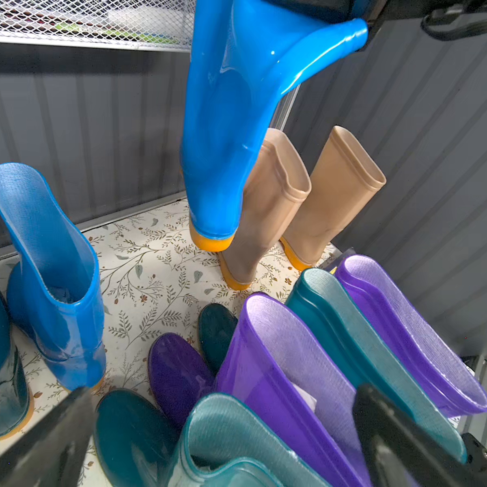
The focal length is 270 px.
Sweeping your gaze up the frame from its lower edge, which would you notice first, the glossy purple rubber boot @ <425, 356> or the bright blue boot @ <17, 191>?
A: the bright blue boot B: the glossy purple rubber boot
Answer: B
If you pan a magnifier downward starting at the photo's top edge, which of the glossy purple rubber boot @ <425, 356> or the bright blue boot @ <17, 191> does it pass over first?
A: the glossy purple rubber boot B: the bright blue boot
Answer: B
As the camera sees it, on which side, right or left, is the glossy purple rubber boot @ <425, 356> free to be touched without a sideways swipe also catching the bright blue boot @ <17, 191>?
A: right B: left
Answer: A
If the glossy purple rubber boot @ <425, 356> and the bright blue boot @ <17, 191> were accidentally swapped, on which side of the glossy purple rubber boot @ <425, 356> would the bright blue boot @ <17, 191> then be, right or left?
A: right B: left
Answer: A
